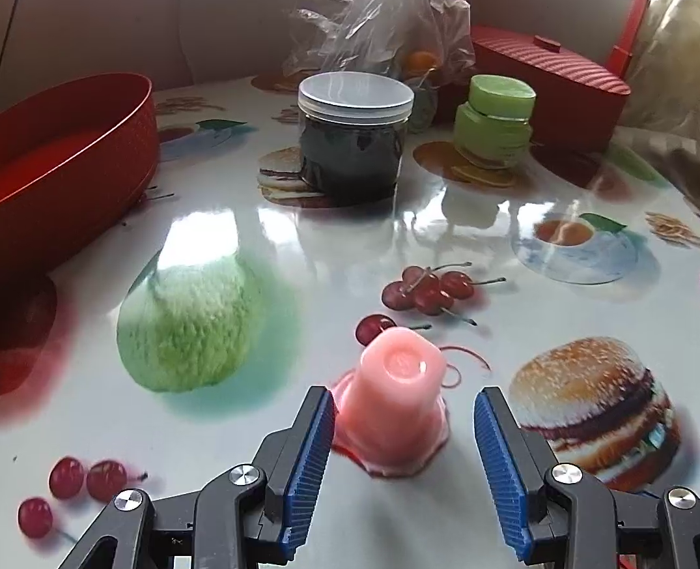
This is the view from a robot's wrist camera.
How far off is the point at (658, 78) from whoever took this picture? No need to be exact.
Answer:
19 inches.
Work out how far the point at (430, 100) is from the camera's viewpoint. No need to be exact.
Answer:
12 inches.
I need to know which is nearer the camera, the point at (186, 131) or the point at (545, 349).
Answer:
The point at (545, 349), I think.
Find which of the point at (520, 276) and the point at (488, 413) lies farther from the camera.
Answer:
The point at (520, 276).
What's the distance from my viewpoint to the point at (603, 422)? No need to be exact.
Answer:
Roughly 6 inches.
